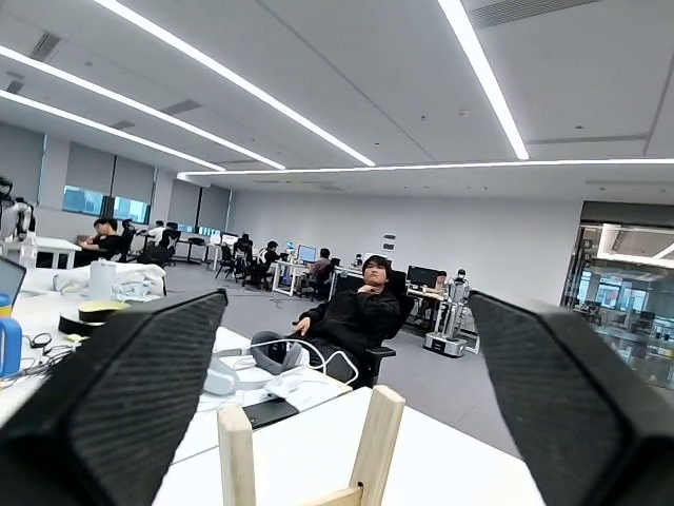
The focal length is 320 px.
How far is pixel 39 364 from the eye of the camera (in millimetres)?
728

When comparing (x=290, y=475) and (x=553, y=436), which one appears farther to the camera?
(x=290, y=475)

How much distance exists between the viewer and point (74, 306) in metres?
1.143

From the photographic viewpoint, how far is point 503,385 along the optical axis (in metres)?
0.079

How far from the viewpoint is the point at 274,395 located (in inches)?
30.50

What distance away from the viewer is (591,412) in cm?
5.4

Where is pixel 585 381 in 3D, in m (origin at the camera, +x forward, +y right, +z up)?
(0.055, 0.042, -0.018)

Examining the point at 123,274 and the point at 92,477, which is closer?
the point at 92,477

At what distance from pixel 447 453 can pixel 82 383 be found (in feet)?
2.470

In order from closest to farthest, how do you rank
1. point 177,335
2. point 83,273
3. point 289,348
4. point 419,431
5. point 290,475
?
point 177,335
point 290,475
point 419,431
point 289,348
point 83,273

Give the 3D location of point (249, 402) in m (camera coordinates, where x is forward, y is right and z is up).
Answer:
(0.731, -0.217, -0.286)

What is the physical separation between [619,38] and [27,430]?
285.8 cm

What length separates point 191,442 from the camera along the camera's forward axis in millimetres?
569

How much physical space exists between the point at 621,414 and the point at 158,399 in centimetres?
8.2

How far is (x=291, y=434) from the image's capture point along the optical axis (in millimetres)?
638

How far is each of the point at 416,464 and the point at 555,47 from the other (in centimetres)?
262.6

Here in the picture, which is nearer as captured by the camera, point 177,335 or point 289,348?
point 177,335

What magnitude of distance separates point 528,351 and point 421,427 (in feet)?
2.547

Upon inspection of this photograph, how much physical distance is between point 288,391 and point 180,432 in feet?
2.458

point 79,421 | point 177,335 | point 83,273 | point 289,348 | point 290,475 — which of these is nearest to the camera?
point 79,421

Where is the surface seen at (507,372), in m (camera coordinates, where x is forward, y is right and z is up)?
(0.077, 0.039, -0.023)

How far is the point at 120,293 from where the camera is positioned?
1413 millimetres

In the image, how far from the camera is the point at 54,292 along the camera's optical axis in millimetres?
1247
